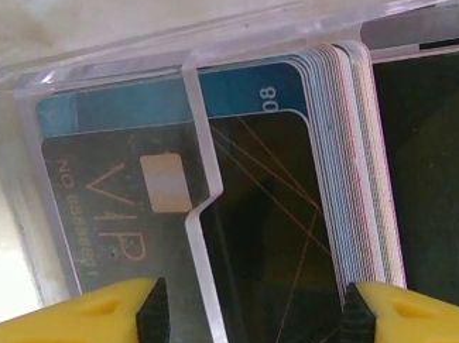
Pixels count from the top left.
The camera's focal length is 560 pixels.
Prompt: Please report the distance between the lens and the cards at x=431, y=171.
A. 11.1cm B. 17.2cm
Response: A. 11.1cm

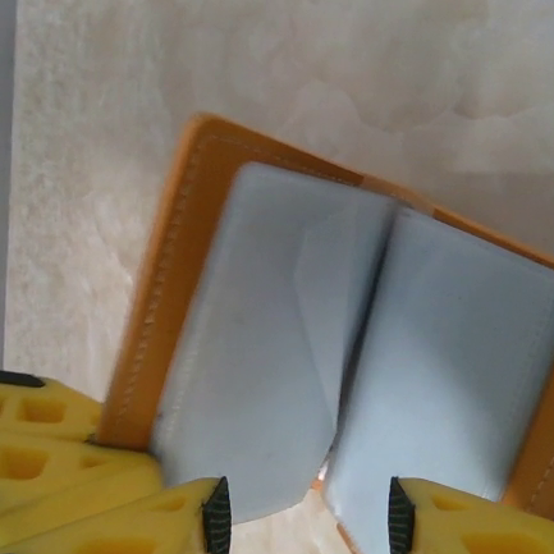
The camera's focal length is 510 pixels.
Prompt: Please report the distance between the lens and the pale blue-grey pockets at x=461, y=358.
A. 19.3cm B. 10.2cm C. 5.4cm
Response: B. 10.2cm

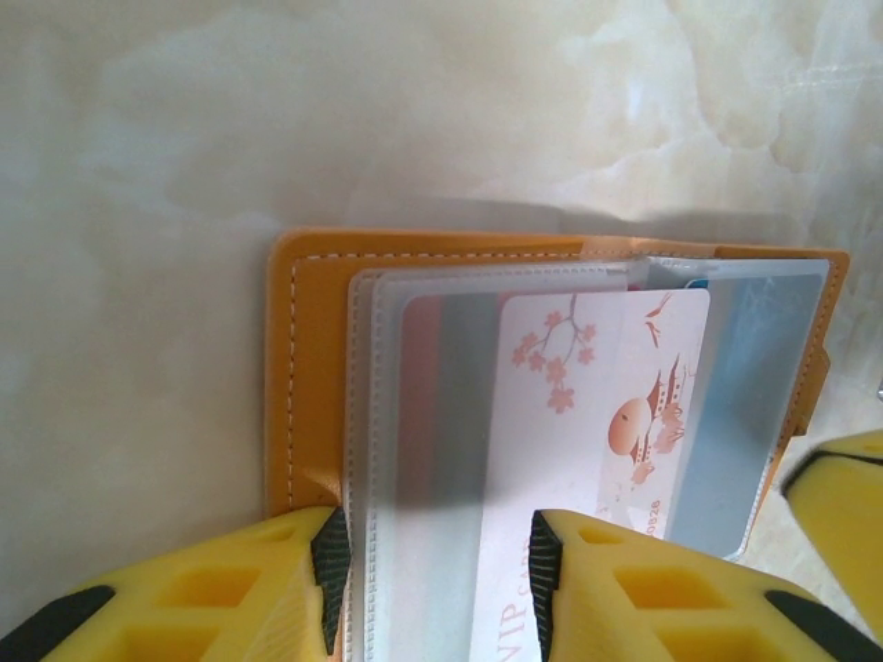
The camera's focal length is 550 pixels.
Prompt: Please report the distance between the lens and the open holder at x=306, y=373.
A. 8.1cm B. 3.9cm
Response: A. 8.1cm

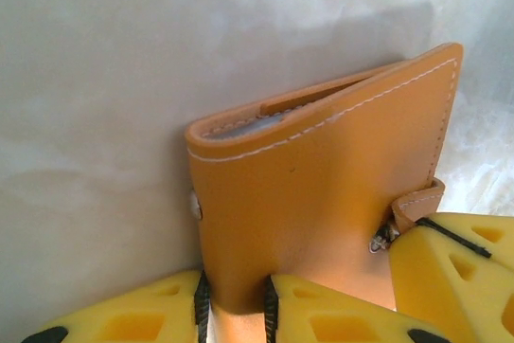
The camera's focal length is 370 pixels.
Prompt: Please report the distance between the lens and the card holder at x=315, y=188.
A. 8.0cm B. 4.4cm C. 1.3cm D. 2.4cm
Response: A. 8.0cm

